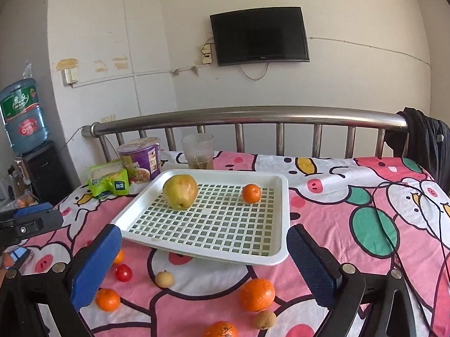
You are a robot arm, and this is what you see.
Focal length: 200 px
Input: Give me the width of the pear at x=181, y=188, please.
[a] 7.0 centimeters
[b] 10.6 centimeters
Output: [a]
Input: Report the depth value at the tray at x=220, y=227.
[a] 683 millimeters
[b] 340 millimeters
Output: [b]
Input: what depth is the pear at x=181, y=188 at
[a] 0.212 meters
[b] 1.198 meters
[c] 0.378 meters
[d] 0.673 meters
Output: [c]
